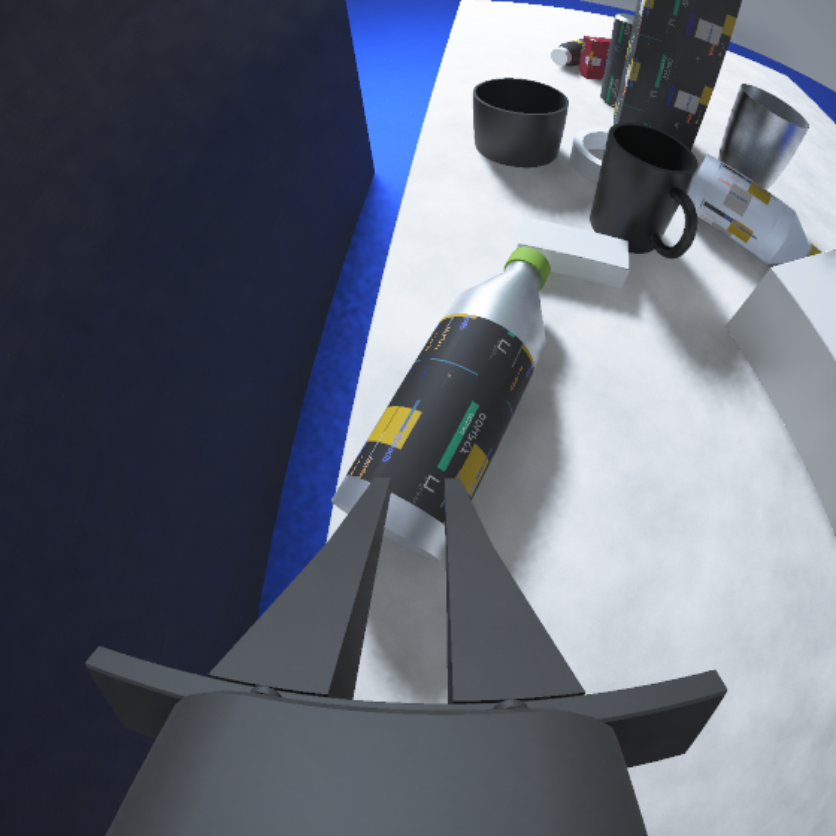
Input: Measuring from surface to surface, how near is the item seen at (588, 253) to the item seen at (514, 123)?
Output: 10.7 cm
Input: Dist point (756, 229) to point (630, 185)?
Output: 15.0 cm
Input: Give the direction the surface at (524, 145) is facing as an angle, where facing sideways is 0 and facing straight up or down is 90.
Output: 3 deg
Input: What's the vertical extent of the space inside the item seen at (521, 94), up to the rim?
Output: 5.9 cm
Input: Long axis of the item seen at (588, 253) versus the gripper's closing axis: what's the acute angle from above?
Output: 14 deg
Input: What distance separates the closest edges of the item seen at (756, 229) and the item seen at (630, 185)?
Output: 3.7 cm
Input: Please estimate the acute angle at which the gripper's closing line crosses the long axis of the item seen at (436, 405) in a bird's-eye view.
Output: 63 deg
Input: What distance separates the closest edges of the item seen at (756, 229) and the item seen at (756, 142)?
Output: 3.6 cm
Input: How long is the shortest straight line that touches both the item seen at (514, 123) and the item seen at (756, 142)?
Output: 18.3 cm
